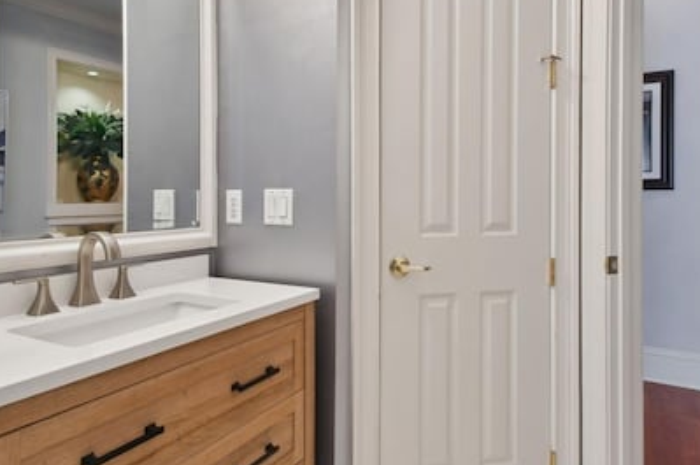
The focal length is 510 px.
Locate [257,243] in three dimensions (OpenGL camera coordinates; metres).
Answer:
(-0.31, -0.03, -1.71)

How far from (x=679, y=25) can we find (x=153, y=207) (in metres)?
3.18

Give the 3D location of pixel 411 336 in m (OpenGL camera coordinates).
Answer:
(0.19, -0.32, -1.62)

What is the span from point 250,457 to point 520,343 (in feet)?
2.97

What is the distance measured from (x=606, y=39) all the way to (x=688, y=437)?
2.07 m

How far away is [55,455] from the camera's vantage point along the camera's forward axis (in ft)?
2.90

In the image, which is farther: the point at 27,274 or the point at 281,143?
the point at 281,143

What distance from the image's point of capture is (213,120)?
1.72m

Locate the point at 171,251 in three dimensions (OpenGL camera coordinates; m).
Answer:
(-0.57, -0.05, -1.65)

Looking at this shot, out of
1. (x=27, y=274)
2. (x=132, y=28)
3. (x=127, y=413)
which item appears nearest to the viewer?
(x=127, y=413)

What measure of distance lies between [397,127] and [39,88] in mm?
991

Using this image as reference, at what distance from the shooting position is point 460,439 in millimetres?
1683

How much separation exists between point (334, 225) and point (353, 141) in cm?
26

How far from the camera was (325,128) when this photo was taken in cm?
152

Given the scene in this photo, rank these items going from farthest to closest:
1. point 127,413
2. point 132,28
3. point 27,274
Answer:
point 132,28 → point 27,274 → point 127,413

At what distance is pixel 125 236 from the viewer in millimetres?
1540

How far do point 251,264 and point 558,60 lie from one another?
1.22 metres

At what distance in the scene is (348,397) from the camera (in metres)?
1.59

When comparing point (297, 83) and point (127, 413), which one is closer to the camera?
point (127, 413)

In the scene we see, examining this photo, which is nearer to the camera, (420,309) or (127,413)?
(127,413)

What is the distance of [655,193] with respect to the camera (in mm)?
3120

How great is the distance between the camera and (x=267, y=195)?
1651mm

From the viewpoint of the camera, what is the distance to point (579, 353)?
1691 mm
